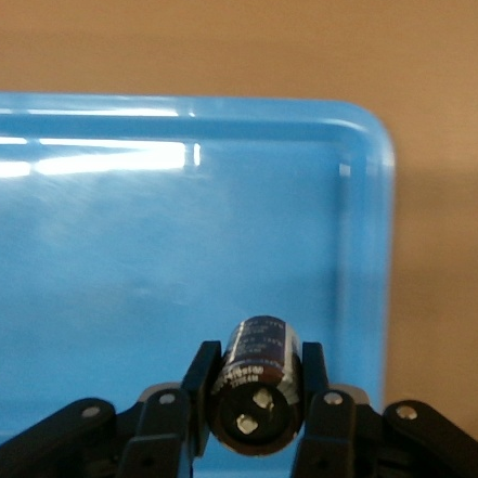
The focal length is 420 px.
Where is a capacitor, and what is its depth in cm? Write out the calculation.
Location: (255, 402)
Edge pixels: (212, 385), (300, 385)
Size in pixels = 300 - 212 = 88 px
Physical size ≈ 2.7 cm
Depth = focal length × physical size / size in pixels = 420 × 2.7 / 88 = 12.9 cm
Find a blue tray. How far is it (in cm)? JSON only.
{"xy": [115, 229], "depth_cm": 29.2}
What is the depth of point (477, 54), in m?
0.292
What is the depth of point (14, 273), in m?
0.291
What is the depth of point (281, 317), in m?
0.306
